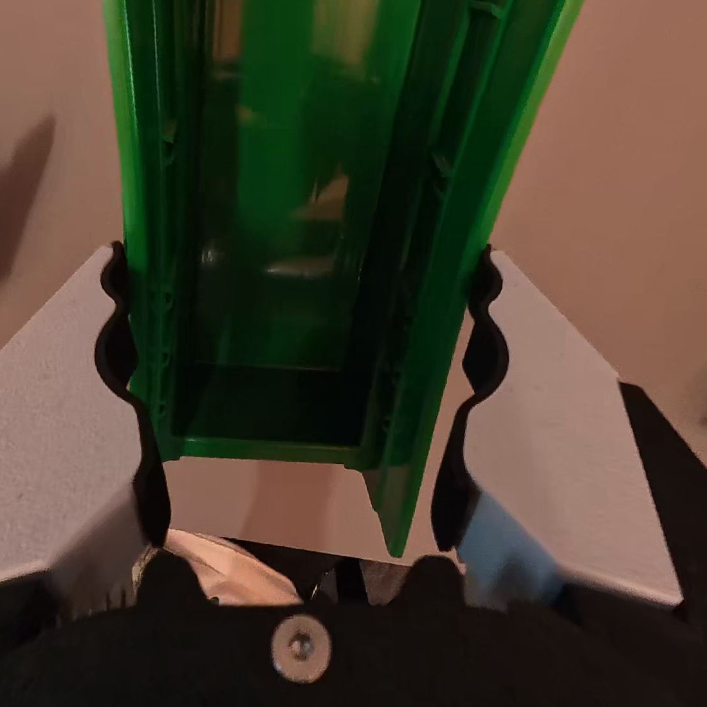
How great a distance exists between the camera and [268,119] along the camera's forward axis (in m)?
0.18

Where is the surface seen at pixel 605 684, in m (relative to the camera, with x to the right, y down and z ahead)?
(0.022, 0.029, 0.055)

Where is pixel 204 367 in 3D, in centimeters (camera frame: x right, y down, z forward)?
(-6.9, 0.5, 22.9)

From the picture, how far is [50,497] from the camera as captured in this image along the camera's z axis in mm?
66

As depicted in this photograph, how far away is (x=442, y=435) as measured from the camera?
394 mm

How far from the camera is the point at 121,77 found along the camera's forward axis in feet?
0.34

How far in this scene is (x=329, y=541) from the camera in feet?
1.54

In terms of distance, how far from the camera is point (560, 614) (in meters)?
0.07

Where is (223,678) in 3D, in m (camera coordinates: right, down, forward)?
(-0.013, 0.029, 0.051)

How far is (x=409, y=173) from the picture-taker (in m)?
0.17

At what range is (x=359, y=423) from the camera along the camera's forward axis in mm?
229

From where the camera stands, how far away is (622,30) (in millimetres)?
238
